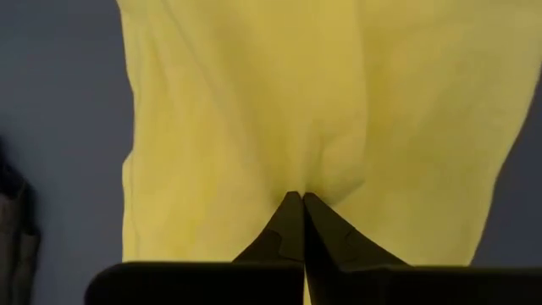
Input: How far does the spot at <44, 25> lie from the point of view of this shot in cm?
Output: 21.8
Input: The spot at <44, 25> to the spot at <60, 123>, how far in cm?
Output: 7.8
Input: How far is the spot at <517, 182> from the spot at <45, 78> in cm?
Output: 32.2
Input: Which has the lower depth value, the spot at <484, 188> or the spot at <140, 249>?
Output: spot at <484, 188>
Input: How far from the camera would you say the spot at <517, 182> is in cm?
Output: 10.6
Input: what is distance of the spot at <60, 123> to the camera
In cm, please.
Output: 23.1
